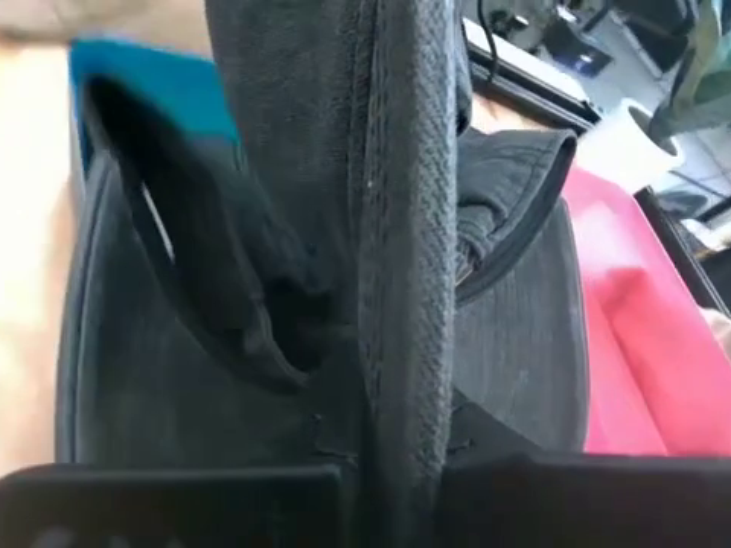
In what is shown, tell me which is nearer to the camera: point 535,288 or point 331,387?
point 331,387

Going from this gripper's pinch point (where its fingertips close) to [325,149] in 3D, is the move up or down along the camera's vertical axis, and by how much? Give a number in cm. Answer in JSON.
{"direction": "up", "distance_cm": 4.3}

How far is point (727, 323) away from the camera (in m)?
0.46

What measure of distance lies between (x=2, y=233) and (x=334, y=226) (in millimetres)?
189

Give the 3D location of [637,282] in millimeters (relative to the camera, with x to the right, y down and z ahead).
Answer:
(230, 7, 443)

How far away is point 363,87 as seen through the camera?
3.21 inches

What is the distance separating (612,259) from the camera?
0.46 meters

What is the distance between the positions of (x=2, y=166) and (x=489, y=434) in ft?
0.84

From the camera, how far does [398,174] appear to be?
0.07 metres

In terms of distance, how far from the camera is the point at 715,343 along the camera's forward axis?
0.39 m

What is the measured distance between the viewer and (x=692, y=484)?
0.122 feet

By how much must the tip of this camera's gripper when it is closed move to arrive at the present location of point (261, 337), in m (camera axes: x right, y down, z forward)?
(-0.034, 0.002, 0.051)

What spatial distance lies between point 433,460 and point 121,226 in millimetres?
119

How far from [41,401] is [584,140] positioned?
2.056 ft

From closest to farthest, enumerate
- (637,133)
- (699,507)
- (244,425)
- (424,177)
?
1. (699,507)
2. (424,177)
3. (244,425)
4. (637,133)

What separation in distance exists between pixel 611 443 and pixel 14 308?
382 millimetres

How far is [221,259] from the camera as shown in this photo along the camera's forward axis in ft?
0.53

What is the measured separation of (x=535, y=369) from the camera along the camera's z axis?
19.4 centimetres

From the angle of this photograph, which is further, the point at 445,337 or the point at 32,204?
the point at 32,204

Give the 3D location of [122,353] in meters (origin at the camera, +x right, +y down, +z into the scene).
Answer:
(-0.068, 0.023, 0.132)

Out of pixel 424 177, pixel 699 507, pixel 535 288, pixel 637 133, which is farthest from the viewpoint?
pixel 637 133

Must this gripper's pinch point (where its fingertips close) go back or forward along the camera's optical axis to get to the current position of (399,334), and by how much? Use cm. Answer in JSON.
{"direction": "back", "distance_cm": 3.8}

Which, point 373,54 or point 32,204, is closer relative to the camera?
point 373,54

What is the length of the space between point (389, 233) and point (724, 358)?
40.6 centimetres

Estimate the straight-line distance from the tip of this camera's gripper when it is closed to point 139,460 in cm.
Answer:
6.9

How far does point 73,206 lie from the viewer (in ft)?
0.76

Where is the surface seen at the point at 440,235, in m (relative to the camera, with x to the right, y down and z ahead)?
(0.011, -0.006, 0.073)
